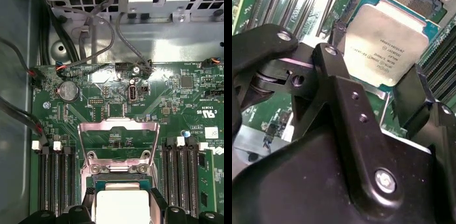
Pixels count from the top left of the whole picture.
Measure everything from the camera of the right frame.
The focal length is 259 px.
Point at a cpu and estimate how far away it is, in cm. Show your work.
Pixel: (385, 44)
Edges: (349, 23), (416, 62)
Apparent size = sqrt((416 - 349)^2 + (62 - 23)^2) = 78 px
True size: about 4.5 cm
Distance = focal length * true size / apparent size = 259 * 4.5 / 78 = 14.9 cm
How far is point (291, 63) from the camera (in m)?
0.10
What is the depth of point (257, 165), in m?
0.06
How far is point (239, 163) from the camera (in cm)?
6.5
